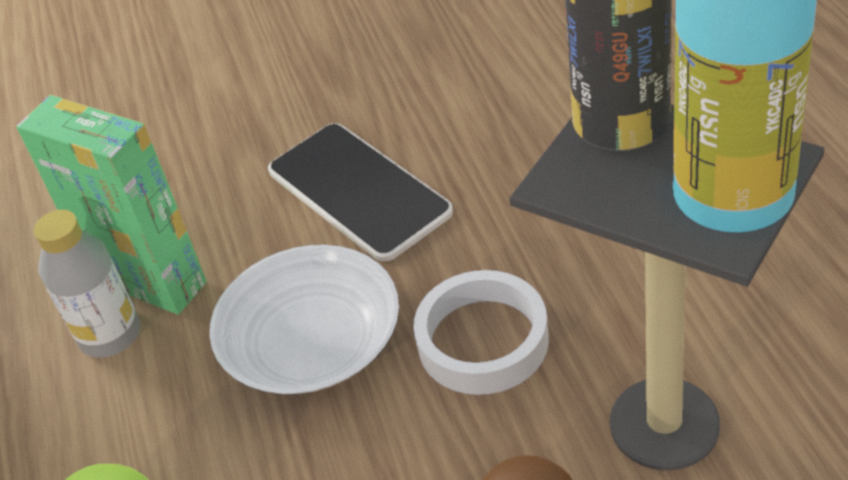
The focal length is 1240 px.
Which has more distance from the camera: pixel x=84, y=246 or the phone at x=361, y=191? the phone at x=361, y=191
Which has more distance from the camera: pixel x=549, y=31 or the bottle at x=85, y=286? pixel x=549, y=31
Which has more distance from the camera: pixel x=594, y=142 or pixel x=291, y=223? pixel x=291, y=223
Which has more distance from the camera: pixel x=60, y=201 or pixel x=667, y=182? pixel x=60, y=201
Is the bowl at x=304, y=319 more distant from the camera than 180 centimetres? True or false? false
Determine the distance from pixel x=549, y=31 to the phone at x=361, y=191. 25.6 centimetres
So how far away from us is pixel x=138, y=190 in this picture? 86.3 centimetres
